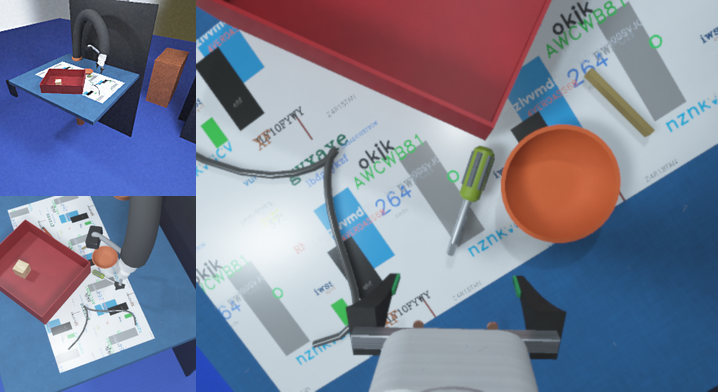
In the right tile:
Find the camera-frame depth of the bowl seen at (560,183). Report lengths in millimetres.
approx. 200 millimetres
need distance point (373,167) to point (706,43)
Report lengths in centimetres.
approx. 26.2 centimetres
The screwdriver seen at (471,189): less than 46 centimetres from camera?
yes
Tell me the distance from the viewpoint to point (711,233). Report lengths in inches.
approx. 8.1 inches
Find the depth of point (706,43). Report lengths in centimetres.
approx. 19.1 centimetres
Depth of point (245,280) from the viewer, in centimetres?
approx. 22.1 centimetres
